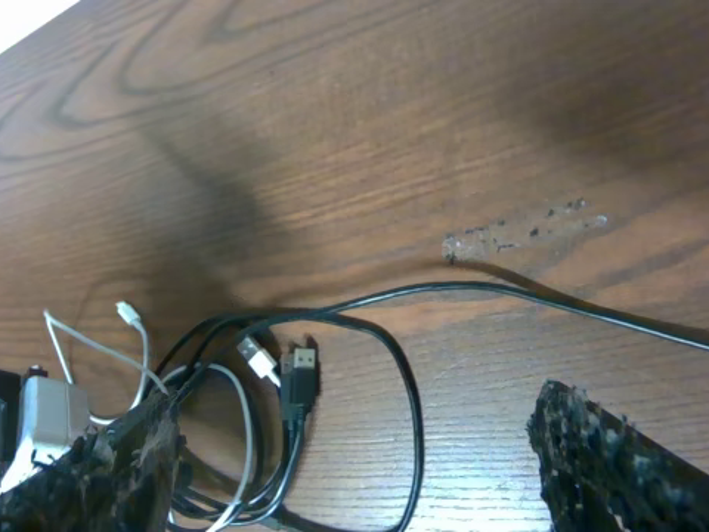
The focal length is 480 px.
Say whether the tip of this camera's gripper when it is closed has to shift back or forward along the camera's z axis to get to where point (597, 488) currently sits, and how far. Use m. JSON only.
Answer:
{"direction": "back", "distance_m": 0.025}

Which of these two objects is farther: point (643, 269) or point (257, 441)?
point (257, 441)

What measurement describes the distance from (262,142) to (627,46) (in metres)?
0.221

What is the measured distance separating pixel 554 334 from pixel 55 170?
0.441m

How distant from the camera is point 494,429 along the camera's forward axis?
249 mm

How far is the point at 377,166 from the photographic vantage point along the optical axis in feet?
0.956

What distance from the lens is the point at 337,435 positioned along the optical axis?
286 mm

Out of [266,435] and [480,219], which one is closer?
[480,219]

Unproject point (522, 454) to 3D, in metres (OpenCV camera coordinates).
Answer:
(0.084, 0.094, 0.242)

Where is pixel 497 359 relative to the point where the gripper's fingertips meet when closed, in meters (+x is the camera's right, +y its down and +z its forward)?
(0.077, 0.014, 0.156)

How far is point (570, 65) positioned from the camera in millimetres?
249

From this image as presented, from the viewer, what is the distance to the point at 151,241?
1.214 ft

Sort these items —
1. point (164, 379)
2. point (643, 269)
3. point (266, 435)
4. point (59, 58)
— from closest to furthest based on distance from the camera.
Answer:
point (643, 269) → point (266, 435) → point (164, 379) → point (59, 58)

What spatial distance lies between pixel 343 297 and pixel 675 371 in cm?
17.1

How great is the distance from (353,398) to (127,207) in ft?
0.806

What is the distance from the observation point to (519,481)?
0.791 ft

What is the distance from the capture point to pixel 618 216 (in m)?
0.233

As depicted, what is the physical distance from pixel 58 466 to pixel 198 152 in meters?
0.323

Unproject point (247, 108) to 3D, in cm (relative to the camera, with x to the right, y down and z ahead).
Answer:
(-7.7, -11.3, 34.1)

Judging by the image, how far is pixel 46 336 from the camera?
0.417 m

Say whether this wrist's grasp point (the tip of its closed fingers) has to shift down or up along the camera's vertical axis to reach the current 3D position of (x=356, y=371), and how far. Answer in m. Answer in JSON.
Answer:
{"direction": "down", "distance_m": 0.028}

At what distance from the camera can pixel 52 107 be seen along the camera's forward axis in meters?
0.446

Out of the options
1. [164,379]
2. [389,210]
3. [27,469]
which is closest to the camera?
[27,469]

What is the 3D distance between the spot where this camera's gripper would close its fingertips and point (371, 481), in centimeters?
20.1

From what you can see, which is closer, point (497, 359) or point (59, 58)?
point (497, 359)

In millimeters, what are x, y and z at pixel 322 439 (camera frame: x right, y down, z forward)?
(-19, 105, 290)

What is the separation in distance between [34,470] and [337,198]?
20.5 centimetres
